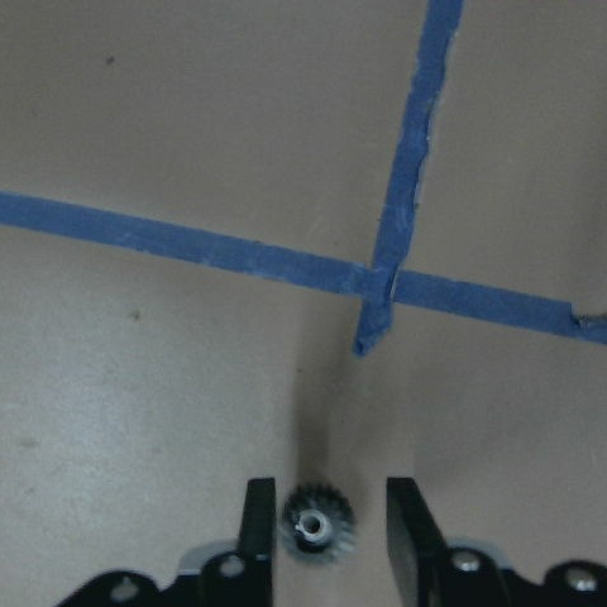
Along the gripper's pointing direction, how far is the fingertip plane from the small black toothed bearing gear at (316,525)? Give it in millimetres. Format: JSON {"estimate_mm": 16}
